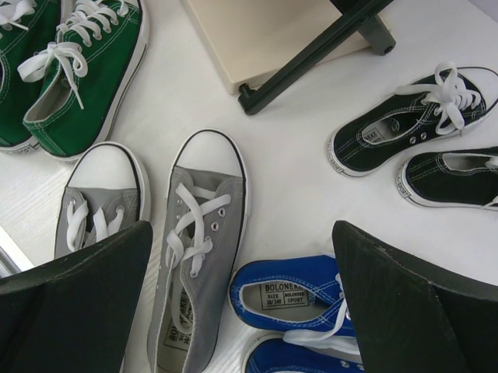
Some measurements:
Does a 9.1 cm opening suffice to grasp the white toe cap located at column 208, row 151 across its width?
Yes.
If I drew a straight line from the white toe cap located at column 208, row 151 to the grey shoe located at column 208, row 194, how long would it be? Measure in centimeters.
4.9 cm.
